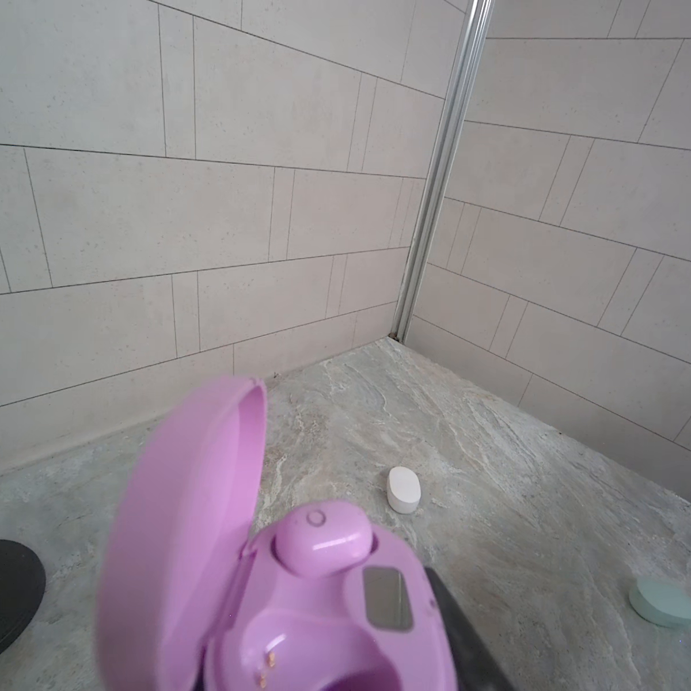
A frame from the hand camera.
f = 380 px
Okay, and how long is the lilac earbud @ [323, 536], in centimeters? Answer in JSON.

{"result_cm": 2.1}

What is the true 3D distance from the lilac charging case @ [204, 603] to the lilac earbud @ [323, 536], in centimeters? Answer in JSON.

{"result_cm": 2.5}

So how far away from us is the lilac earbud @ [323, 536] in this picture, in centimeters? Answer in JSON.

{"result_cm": 8.3}

